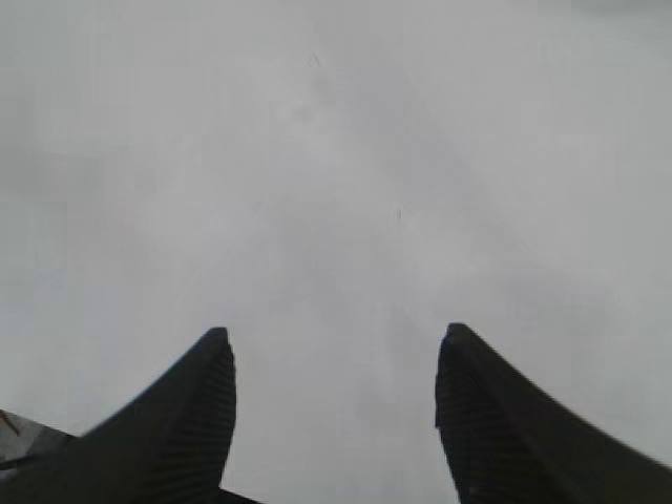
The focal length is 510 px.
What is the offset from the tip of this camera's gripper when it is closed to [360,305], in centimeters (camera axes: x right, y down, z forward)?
(1.4, 1.7, 18.0)

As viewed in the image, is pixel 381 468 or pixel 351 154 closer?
pixel 351 154

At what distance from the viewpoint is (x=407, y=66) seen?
10.58 inches

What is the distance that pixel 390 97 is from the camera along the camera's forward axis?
273mm

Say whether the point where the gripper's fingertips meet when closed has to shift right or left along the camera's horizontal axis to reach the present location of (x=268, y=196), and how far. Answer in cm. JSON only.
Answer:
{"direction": "left", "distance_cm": 3.8}

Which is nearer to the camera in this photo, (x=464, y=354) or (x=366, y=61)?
(x=464, y=354)

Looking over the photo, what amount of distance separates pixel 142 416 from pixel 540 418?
6.1 cm

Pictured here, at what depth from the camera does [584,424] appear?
0.078 meters

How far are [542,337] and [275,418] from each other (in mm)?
167

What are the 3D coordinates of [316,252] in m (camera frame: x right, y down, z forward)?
(-0.013, 0.012, 0.296)

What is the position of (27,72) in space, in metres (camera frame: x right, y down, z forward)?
(-0.170, -0.087, 0.285)

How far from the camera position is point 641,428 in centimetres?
30.3

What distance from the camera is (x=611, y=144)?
0.887 feet

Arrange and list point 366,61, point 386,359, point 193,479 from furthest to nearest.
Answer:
point 386,359, point 366,61, point 193,479

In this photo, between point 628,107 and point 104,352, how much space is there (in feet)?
1.075

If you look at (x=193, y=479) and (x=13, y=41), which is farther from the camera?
(x=13, y=41)

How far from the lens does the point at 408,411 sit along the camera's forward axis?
1.026 feet

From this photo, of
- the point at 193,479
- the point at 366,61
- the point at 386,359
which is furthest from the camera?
the point at 386,359

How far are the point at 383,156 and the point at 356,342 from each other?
4.36 inches

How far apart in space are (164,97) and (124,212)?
0.232 ft

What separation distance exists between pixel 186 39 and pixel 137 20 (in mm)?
28

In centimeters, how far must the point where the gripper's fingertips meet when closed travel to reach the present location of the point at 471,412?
3.7

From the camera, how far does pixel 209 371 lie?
0.097 meters

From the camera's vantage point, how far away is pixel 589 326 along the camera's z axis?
0.293m

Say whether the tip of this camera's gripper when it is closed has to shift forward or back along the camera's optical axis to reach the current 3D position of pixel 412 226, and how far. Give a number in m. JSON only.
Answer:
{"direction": "forward", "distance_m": 0.167}

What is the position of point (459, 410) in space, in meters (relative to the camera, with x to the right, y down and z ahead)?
(0.024, 0.035, 0.102)

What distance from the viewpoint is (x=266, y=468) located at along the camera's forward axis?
0.328m
